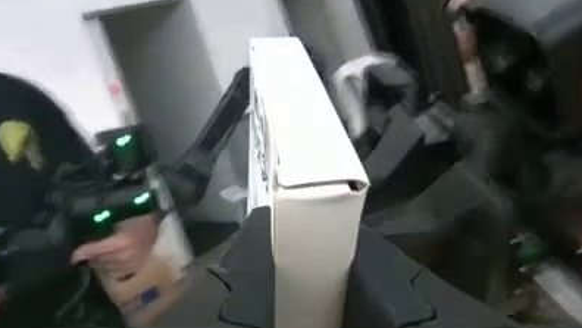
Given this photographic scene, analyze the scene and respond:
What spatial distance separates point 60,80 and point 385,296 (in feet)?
12.02

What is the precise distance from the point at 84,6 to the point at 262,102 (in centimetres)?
377.7

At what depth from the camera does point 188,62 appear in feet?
12.87

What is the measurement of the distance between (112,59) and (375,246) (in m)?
3.88

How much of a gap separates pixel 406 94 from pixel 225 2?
4.09 metres

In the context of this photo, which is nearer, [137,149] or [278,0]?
[137,149]

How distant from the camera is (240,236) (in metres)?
0.09

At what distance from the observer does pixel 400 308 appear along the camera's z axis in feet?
0.21

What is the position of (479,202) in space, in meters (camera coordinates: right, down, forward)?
(0.062, 0.012, 0.161)

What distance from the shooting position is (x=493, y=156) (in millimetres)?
188

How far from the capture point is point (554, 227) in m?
0.16

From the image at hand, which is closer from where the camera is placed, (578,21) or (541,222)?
(578,21)

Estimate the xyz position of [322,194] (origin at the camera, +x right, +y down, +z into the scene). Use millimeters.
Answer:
(5, 5, 76)

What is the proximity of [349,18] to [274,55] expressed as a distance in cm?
453.9

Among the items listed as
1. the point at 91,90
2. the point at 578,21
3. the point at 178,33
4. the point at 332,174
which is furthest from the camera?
the point at 178,33

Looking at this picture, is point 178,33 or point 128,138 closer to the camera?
point 128,138

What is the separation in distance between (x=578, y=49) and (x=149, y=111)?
158.57 inches

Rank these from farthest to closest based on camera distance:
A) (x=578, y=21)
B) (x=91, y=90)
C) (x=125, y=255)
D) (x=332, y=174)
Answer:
(x=91, y=90), (x=125, y=255), (x=578, y=21), (x=332, y=174)

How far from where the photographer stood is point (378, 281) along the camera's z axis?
7.3 cm

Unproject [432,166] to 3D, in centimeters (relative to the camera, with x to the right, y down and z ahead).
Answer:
(5.7, 0.1, 19.7)

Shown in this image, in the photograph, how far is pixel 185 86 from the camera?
393.8cm

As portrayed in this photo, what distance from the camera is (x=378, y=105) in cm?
24.9

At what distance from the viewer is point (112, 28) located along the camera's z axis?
12.507 ft
